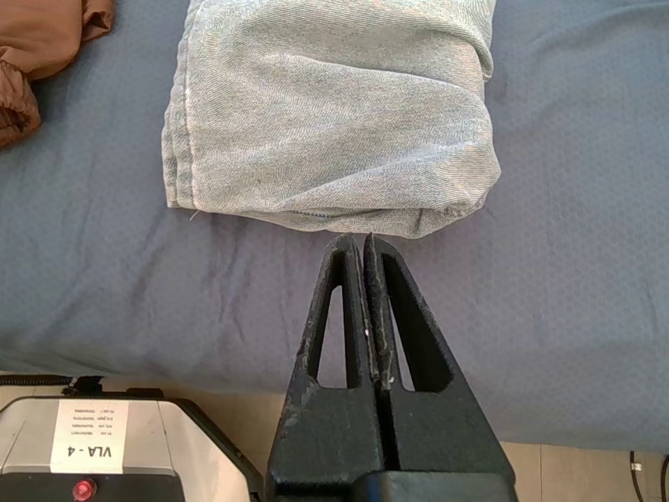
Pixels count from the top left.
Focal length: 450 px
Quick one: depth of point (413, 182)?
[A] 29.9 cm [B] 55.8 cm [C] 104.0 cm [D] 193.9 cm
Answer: A
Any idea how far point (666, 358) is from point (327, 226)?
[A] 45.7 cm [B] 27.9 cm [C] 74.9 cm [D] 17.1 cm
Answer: B
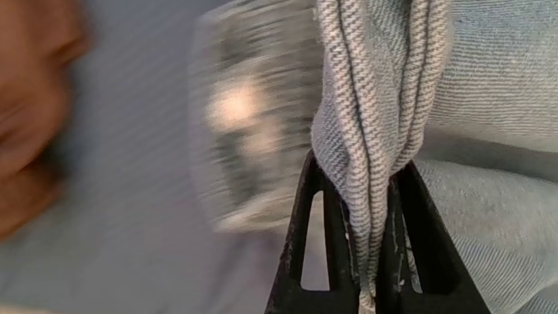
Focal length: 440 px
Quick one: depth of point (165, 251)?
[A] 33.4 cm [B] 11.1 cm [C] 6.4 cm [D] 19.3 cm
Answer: A
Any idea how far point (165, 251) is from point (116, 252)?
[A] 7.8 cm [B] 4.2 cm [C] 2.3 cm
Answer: B
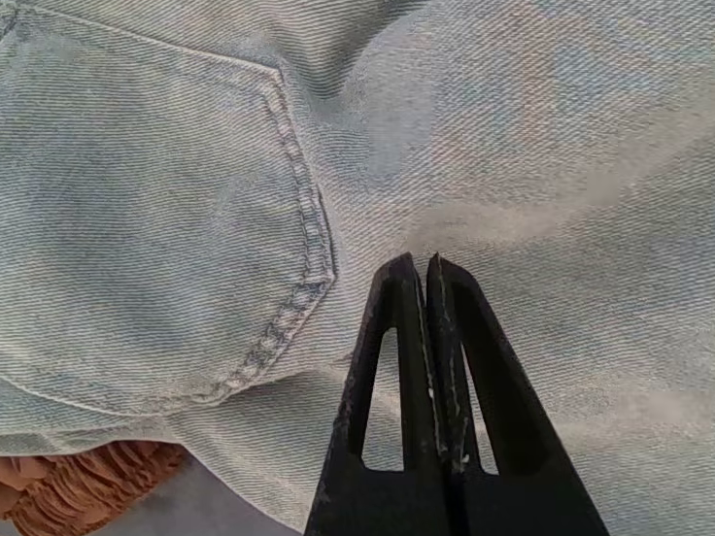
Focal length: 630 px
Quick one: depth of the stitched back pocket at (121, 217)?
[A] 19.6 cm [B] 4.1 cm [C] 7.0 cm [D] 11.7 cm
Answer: A
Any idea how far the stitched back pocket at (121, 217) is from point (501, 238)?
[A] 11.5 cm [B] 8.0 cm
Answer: A
